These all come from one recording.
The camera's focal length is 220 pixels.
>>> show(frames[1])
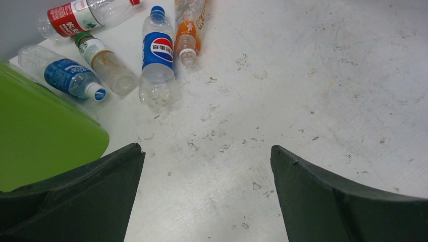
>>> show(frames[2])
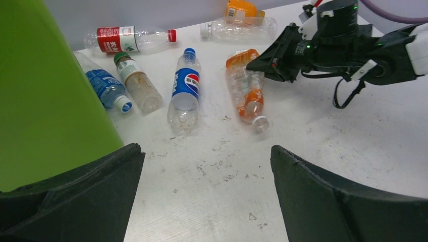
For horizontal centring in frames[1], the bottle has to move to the right.
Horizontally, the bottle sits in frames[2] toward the left.
